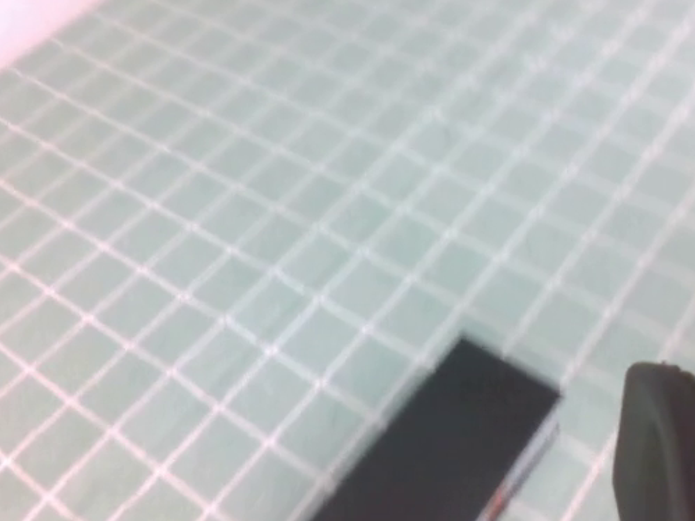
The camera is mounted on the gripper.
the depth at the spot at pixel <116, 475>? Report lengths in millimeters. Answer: About 478mm.
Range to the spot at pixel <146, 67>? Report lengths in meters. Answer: About 0.717m.
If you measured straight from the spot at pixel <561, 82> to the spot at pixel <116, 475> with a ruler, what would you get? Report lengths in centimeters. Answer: About 41.9cm.
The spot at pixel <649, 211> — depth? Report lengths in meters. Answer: About 0.547m.
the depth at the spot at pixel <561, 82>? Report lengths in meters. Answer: About 0.637m.
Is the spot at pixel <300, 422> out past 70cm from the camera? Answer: No.
